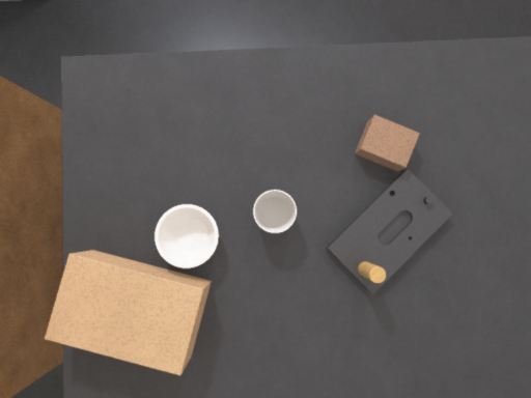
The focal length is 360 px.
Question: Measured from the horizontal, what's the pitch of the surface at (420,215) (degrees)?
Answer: 0

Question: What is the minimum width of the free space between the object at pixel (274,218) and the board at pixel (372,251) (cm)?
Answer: 7.1

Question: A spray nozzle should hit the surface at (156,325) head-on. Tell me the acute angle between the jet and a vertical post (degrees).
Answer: 0

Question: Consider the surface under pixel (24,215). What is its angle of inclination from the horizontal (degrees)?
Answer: 90

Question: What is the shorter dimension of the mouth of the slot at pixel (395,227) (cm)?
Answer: 2.4

